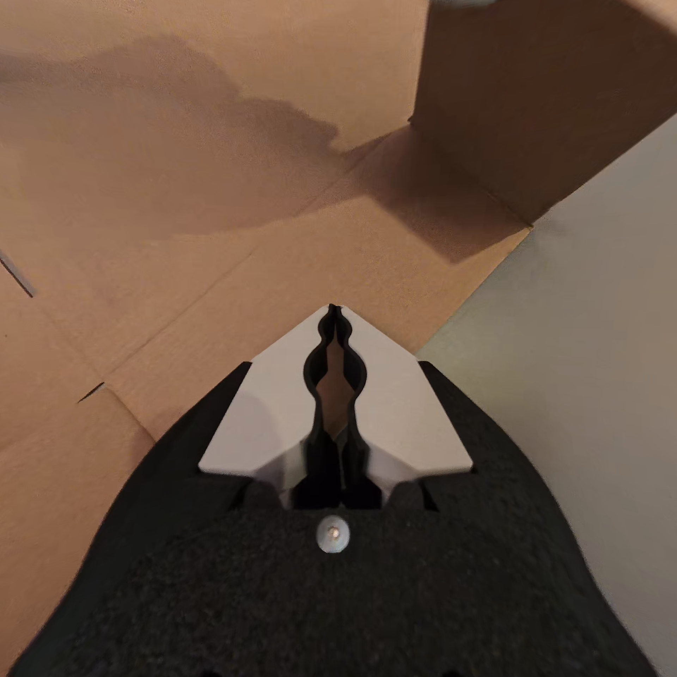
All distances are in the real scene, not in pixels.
The spot at pixel (x=633, y=319) and the spot at pixel (x=335, y=114) are 212 mm apart.
The camera is separated from the spot at pixel (x=287, y=326) by 152 mm.
The real-world distance between the spot at pixel (x=25, y=568) and the spot at pixel (x=287, y=326) is approximately 158 mm.
